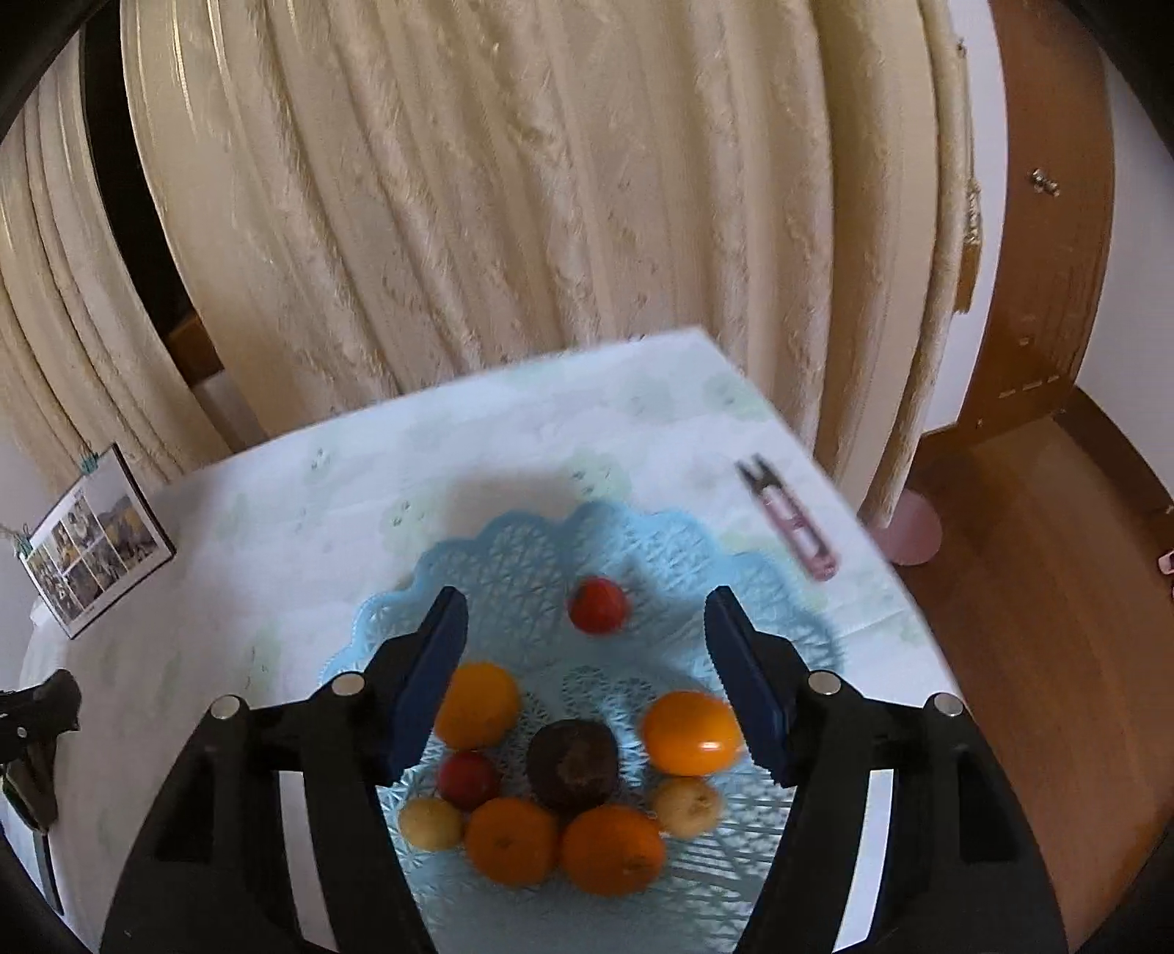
<question>After a 90-degree counterclockwise rotation of the image, is the red tomato seen at column 599, row 604 positioned above or below the pink snips?</question>
<answer>below</answer>
<question>Suppose the red tomato seen at column 599, row 604 and the pink snips swapped spots. In the image, which side of the red tomato seen at column 599, row 604 would the pink snips then be on: left or right?</question>
<answer>left</answer>
